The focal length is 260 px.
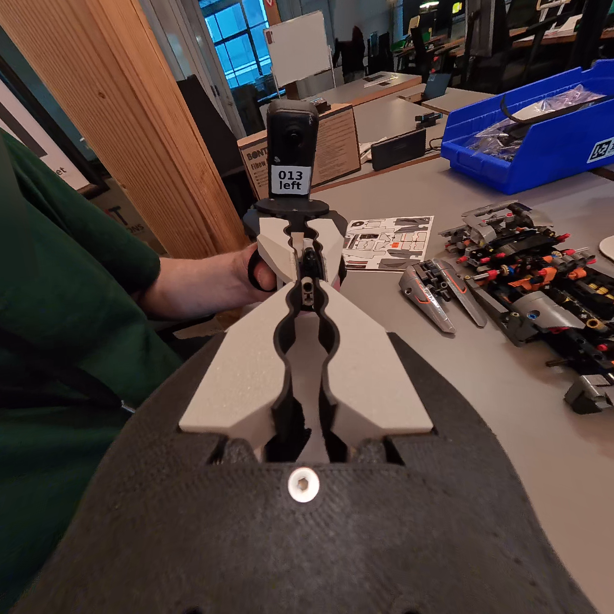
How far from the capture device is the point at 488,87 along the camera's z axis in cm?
192.5

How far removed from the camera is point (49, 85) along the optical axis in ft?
1.550

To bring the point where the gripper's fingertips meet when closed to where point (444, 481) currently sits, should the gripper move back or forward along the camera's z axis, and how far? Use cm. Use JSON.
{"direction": "back", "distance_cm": 9.9}

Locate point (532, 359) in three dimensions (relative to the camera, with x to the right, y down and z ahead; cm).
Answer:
(20.6, 4.8, 23.6)

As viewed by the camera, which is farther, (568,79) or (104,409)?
(568,79)

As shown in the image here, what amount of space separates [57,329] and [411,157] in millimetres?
740

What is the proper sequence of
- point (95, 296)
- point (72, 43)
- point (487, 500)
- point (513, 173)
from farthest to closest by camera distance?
point (72, 43) > point (513, 173) > point (95, 296) > point (487, 500)

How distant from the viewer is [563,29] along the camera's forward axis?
1.801m

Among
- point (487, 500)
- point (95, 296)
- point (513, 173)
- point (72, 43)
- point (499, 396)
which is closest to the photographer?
point (487, 500)

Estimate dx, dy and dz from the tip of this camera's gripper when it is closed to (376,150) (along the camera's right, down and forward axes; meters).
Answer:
(0.166, -0.361, 0.467)

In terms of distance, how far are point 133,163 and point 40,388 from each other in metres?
0.549

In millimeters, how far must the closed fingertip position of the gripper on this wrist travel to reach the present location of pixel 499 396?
201

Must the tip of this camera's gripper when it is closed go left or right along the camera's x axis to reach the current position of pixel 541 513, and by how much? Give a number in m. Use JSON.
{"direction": "right", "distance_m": 0.152}

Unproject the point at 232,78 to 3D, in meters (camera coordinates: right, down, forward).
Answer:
(-1.428, -4.346, 4.907)

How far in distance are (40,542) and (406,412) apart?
258 mm

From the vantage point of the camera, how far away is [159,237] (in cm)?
67.5

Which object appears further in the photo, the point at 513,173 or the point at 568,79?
the point at 568,79

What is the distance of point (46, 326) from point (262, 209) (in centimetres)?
20.4

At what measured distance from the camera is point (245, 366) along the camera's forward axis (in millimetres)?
80

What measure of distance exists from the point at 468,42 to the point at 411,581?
1.871 m

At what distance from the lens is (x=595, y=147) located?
15.35 inches

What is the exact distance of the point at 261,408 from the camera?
6.8 cm

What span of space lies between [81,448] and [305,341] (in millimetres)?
224

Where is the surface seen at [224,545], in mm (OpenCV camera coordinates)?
(-13, 39, 42)

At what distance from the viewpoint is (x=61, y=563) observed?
0.043 metres

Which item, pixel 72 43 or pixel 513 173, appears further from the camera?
pixel 72 43

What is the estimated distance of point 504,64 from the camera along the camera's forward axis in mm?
1776
